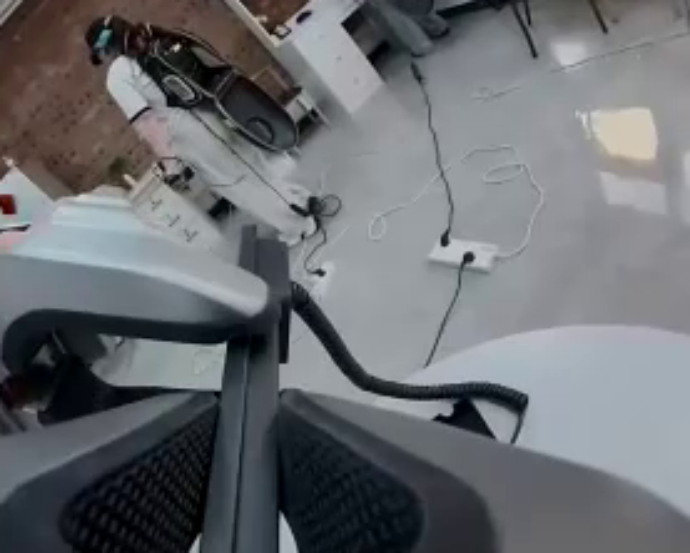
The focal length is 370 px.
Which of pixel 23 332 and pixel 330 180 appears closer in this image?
pixel 23 332

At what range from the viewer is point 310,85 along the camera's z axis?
2738 mm

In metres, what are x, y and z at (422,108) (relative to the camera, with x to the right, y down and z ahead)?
(0.482, -0.967, 2.114)

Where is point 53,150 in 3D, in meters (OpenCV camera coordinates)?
(-2.317, -0.977, 2.345)

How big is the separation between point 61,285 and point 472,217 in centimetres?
142.9

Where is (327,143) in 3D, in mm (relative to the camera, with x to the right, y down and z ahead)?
(-105, -960, 2640)

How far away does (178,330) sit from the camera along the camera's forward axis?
107mm

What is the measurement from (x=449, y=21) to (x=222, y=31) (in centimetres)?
187.2

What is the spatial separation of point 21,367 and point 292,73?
10.286ft

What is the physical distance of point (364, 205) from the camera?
1.864 metres

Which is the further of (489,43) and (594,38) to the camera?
(489,43)

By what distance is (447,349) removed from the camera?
114.3cm

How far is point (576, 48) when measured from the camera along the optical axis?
1.540 metres

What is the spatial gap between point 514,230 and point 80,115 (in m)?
3.069

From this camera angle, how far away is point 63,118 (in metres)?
2.291

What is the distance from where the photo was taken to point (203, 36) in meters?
2.521

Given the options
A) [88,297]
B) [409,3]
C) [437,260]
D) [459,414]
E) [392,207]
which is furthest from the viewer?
[409,3]

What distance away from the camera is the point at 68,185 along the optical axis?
2.502 metres

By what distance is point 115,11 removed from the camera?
2.146 m

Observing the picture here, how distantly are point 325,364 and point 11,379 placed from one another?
51.21 inches

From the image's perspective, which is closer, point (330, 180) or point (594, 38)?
point (594, 38)

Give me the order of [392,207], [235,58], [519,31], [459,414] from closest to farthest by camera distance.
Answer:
1. [459,414]
2. [392,207]
3. [519,31]
4. [235,58]

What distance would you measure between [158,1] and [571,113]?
115.68 inches
